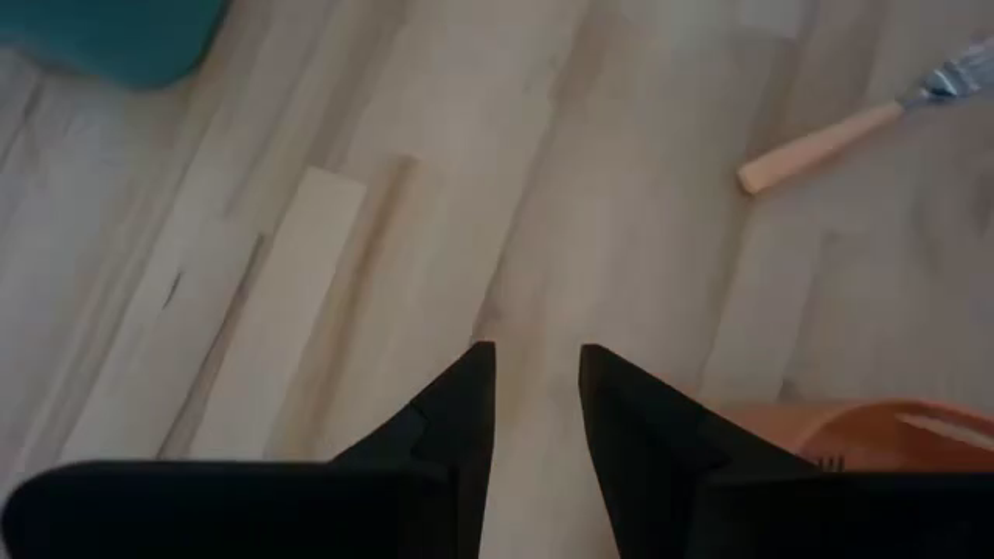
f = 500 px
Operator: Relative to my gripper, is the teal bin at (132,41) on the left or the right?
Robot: Left.
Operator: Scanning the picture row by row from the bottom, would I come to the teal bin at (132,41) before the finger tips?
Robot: No.
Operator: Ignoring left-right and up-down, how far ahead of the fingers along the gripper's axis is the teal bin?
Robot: Around 8.0 inches.
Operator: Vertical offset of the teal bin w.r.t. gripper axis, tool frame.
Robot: Up 3.5 inches.
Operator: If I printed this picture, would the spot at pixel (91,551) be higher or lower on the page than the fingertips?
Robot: Lower.
